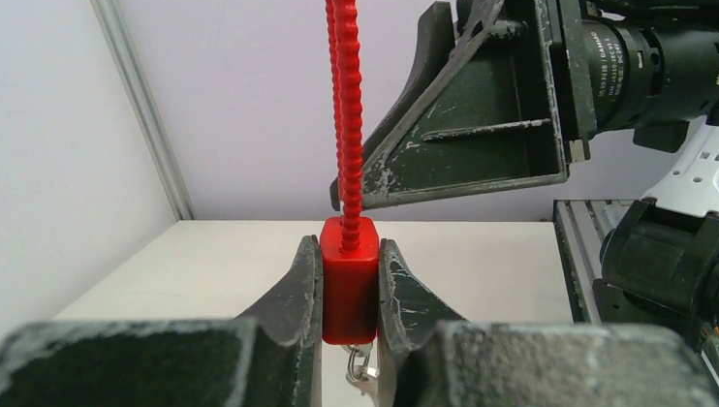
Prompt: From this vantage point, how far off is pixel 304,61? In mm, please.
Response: Around 675 mm

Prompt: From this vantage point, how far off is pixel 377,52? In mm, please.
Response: Around 639 mm

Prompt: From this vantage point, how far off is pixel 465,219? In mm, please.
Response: Around 732 mm

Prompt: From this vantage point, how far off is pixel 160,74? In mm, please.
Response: Around 750 mm

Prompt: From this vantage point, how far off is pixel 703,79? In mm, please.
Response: Around 201 mm

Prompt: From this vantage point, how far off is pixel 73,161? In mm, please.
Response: Around 662 mm

